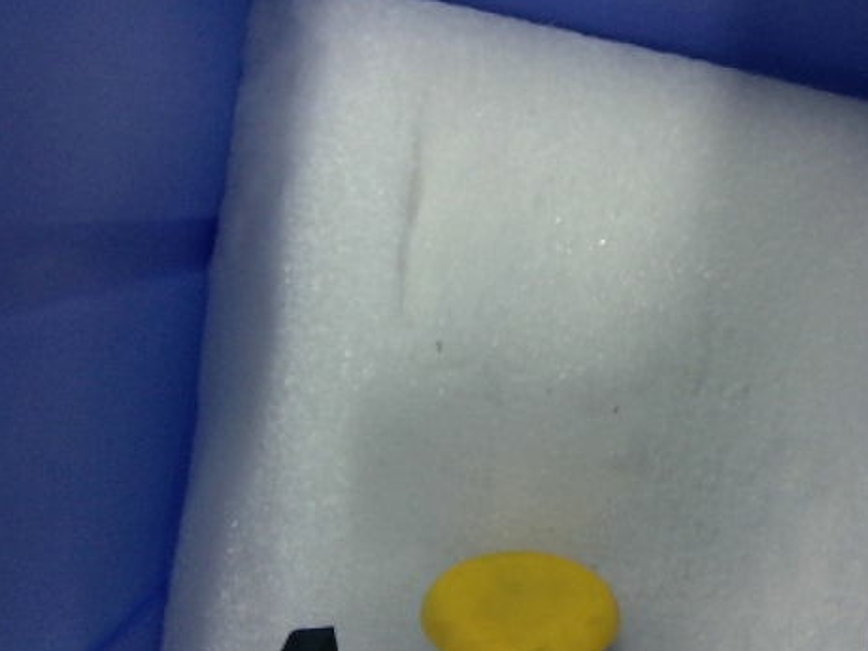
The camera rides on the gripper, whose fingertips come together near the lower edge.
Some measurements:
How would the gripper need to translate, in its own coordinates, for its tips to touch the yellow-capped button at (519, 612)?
0.015 m left, 0.003 m up, 0.008 m forward.
